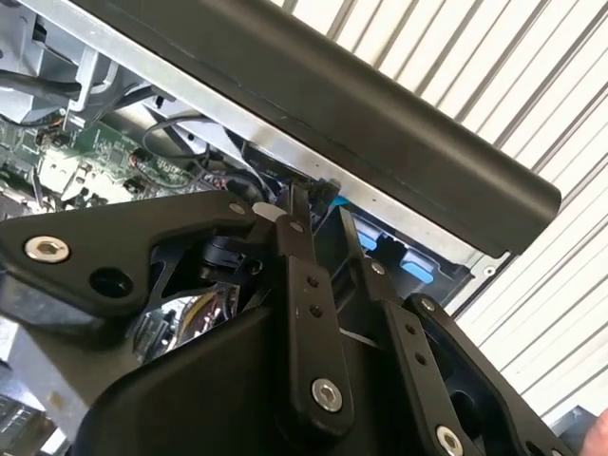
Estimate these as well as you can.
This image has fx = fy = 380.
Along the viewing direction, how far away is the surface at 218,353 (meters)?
Approx. 0.072m.
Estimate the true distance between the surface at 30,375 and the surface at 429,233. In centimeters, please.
Approx. 14.2cm.
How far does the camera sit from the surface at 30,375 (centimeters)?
Approx. 6.5cm.
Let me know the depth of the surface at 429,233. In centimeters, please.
Approx. 16.1cm.
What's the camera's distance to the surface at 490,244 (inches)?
Approx. 6.3in.
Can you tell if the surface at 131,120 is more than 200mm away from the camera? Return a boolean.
True
